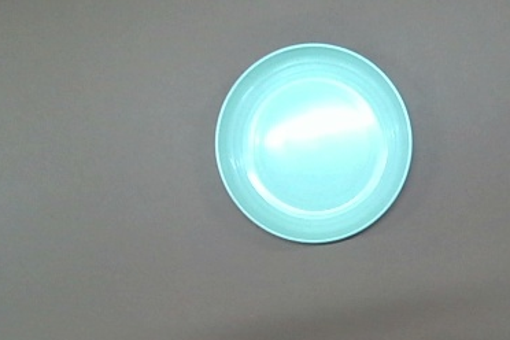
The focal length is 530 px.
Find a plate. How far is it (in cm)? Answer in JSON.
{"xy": [311, 124], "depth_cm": 54.8}
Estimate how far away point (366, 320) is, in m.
0.573
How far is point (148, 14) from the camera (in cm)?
54.9
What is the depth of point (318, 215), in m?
0.553
